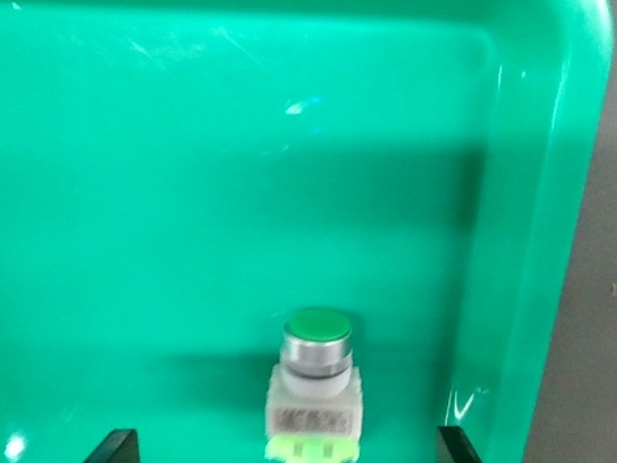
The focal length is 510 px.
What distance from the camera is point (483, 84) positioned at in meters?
0.18

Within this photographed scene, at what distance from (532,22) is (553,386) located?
0.15m

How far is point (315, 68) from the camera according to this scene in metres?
0.18

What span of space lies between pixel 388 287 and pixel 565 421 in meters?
0.11

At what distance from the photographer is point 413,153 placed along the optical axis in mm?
186

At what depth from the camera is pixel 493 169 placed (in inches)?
7.11

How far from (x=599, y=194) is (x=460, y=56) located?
0.07m

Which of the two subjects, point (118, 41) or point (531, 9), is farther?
point (118, 41)

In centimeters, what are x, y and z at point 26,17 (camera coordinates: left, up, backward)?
(9.5, 7.2, -17.8)

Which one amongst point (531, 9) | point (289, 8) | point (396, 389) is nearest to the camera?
point (531, 9)

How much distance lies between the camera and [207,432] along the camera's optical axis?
227 mm

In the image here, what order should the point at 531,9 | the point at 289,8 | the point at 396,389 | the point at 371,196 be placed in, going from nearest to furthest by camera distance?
the point at 531,9
the point at 289,8
the point at 371,196
the point at 396,389

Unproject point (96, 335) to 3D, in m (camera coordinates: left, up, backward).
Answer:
(0.090, -0.044, -0.213)

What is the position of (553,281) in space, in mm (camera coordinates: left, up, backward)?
(-83, -17, -168)

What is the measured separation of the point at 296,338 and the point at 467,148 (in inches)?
3.68

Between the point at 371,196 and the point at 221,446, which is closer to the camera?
the point at 371,196

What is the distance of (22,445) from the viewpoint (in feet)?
0.76

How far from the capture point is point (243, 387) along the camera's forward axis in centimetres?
21.9

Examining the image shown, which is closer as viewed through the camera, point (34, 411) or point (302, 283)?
point (302, 283)

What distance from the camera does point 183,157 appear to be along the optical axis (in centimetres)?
19.1

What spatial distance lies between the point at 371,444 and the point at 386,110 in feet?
0.48

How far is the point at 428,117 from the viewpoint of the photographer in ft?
0.60

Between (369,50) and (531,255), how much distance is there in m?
0.09
